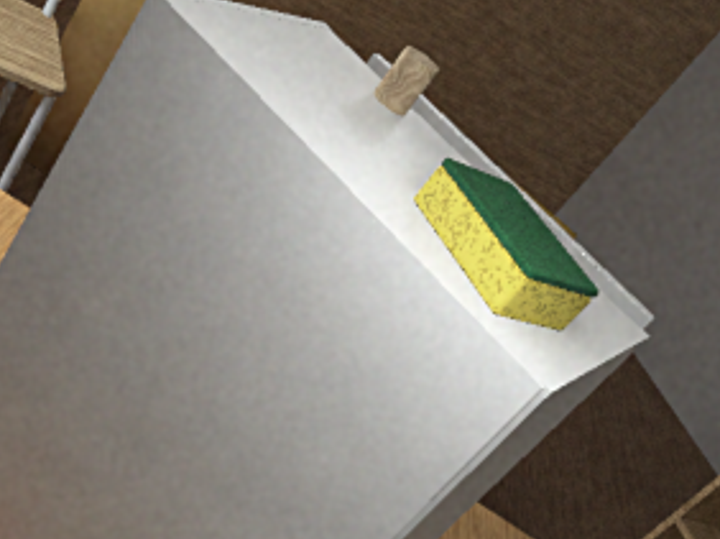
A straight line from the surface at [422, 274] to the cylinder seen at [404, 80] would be 241 mm long.
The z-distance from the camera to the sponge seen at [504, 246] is 604 mm.
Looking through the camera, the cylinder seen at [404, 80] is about 784 mm away.
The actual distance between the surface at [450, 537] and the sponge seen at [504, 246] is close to 880 mm.
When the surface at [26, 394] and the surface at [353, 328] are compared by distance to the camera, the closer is the surface at [353, 328].
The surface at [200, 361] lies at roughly 687 mm from the camera.
